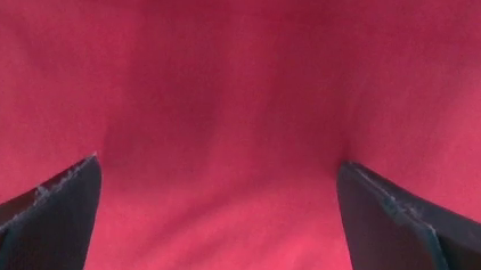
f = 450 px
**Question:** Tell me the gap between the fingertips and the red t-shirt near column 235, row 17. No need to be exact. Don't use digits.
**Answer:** Five centimetres.

